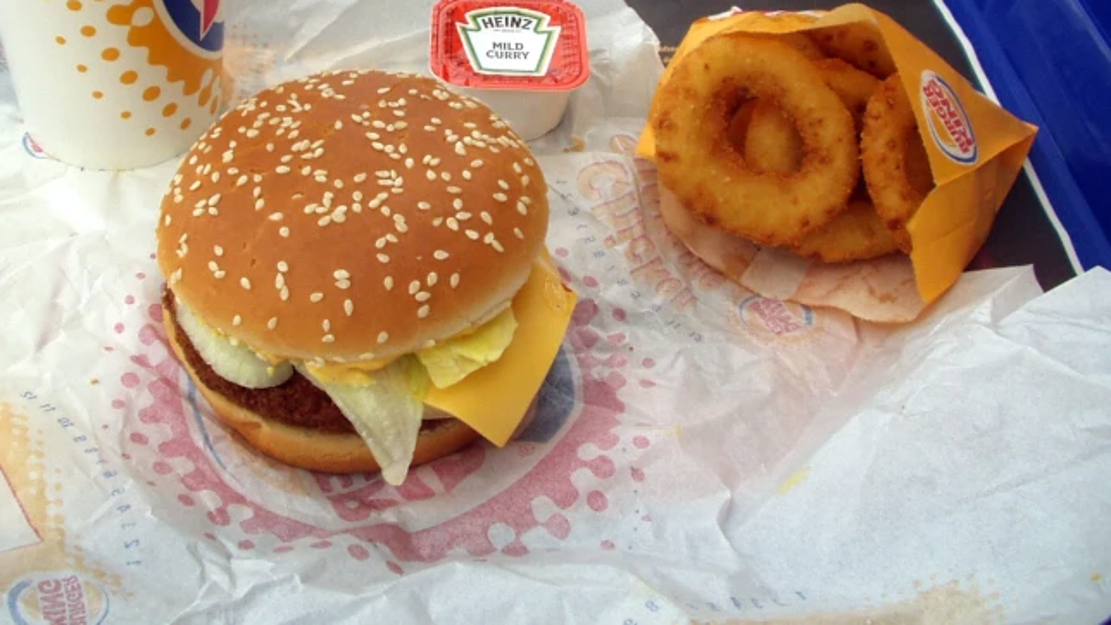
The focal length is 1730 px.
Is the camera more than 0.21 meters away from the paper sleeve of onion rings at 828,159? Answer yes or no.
Yes
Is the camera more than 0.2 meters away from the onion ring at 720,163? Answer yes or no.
Yes
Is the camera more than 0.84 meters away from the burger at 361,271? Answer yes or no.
No
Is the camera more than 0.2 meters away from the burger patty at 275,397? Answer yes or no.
Yes
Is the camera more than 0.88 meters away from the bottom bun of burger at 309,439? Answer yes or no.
No
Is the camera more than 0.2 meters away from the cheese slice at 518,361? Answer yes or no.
Yes
